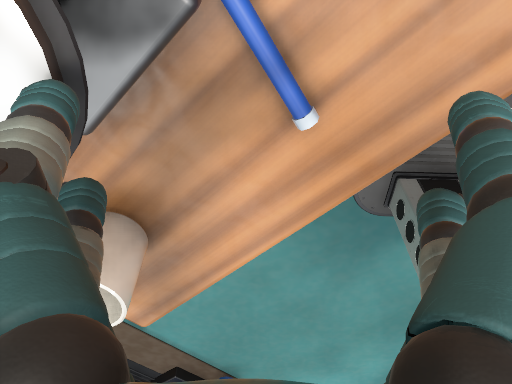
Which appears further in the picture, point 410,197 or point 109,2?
point 410,197

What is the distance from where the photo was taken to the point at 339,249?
156.6 centimetres

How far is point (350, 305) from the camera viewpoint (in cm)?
181.0

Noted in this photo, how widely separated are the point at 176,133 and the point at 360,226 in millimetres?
1286

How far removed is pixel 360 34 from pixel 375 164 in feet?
0.369

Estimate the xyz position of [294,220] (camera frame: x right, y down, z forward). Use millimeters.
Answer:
(38, 28, 364)

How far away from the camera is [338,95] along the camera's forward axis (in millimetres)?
282

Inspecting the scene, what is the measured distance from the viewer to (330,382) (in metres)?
2.314

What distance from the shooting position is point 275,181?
13.17 inches

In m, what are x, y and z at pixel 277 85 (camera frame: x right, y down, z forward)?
(0.015, -0.076, 0.262)

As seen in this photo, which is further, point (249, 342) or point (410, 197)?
point (249, 342)

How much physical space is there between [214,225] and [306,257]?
1.285 m

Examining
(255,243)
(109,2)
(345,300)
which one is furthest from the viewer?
(345,300)

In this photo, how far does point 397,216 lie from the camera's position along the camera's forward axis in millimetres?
1004

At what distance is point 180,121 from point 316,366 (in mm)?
2232

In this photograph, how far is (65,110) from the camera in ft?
0.340

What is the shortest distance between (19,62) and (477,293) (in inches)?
5.83

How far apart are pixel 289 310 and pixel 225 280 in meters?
0.386

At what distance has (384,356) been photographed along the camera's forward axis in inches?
82.73

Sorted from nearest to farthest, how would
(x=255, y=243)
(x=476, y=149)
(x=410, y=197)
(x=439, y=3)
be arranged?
(x=476, y=149) → (x=439, y=3) → (x=255, y=243) → (x=410, y=197)

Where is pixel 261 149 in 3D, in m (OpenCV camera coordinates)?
(0.005, -0.036, 0.314)

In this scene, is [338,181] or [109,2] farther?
[338,181]

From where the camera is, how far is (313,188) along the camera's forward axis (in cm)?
33.8
